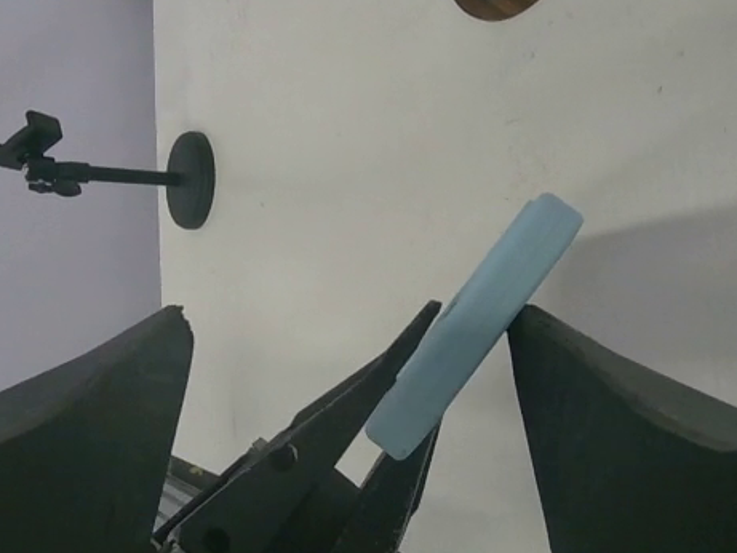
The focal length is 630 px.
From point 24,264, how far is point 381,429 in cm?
78.1

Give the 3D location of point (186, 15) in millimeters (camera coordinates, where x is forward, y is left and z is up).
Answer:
(736, 222, 318)

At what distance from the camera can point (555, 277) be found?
32.5 centimetres

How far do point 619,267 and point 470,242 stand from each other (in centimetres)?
9.7

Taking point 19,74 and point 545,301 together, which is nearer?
point 545,301

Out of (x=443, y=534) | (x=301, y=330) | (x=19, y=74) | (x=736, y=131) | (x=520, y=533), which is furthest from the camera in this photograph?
(x=19, y=74)

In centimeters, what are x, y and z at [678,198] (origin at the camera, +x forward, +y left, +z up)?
(27.2, -13.6, 3.4)

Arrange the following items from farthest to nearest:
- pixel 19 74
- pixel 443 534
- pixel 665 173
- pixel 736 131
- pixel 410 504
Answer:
pixel 19 74 → pixel 443 534 → pixel 665 173 → pixel 736 131 → pixel 410 504

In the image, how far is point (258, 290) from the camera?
0.59 meters

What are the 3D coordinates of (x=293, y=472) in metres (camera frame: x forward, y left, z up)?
(0.183, 0.022, -0.056)

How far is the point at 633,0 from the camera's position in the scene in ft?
0.94

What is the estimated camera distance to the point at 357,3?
457 mm

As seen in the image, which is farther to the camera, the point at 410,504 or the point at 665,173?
the point at 665,173

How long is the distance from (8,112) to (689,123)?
80.7cm

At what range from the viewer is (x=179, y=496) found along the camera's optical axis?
2.519 ft

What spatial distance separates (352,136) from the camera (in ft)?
1.53

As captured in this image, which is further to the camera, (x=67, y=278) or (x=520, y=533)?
(x=67, y=278)

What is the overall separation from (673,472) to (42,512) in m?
0.08

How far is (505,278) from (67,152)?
83.1 centimetres

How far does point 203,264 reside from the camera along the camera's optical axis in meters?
0.70

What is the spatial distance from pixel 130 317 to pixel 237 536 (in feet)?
2.48

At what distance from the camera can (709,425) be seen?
0.08 metres

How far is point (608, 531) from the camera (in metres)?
0.09
